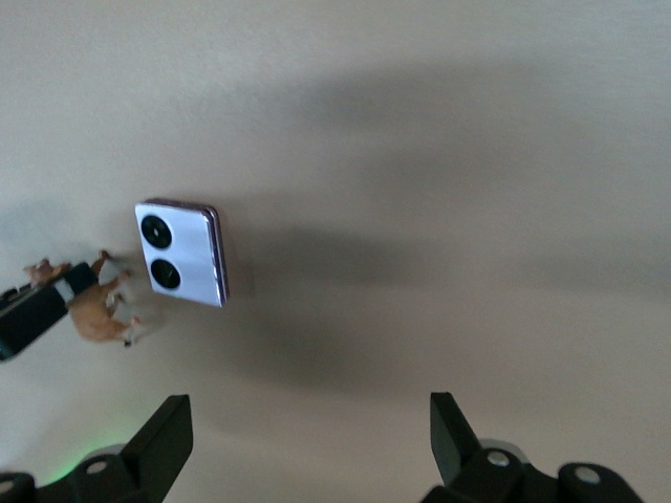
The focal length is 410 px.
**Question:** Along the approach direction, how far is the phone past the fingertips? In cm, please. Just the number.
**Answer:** 16.9

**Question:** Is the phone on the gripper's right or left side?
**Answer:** left

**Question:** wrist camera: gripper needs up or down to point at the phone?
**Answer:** up

